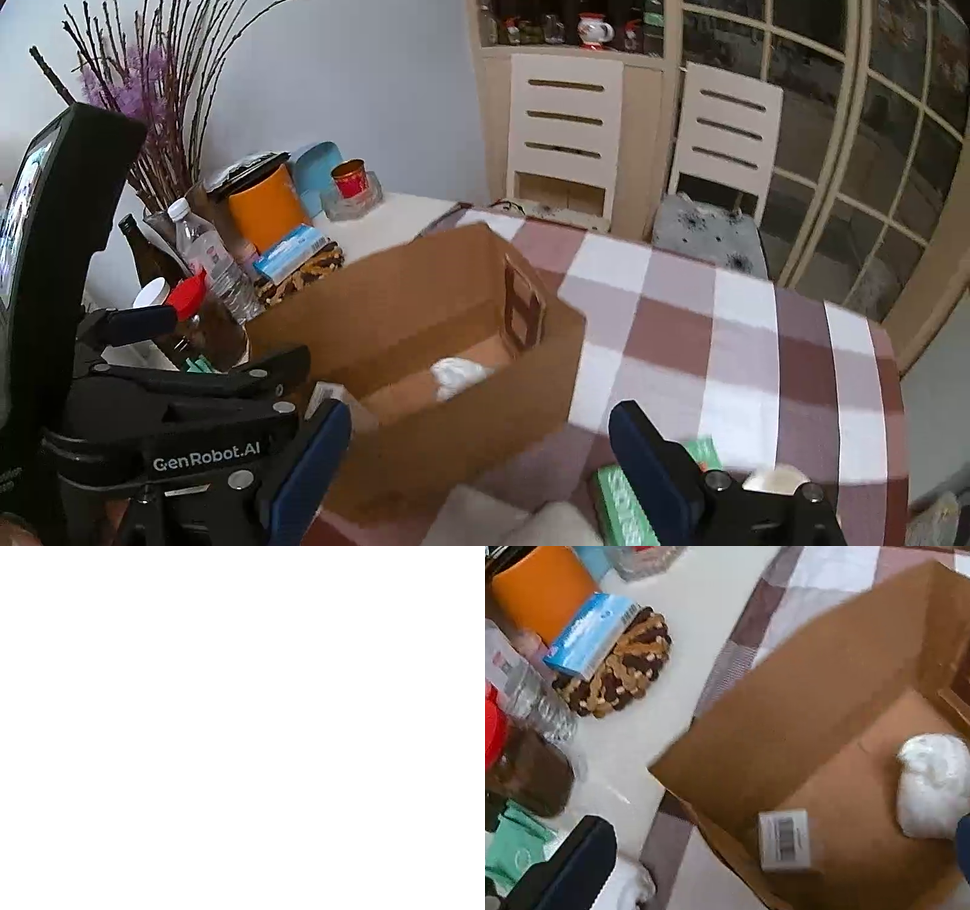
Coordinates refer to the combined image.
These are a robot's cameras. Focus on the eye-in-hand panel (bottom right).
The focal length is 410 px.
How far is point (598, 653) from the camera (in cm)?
44.9
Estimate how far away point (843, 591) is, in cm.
48.8
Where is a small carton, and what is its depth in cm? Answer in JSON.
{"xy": [786, 839], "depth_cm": 24.2}
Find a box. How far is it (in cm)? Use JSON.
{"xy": [797, 679], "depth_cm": 25.7}
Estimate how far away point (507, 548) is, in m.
0.394
